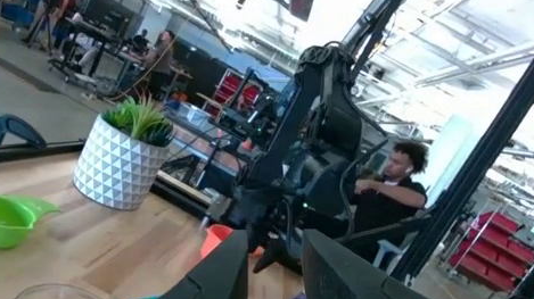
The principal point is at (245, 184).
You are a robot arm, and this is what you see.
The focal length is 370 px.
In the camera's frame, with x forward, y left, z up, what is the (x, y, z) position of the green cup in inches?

(16.7, 10.9, -1.4)

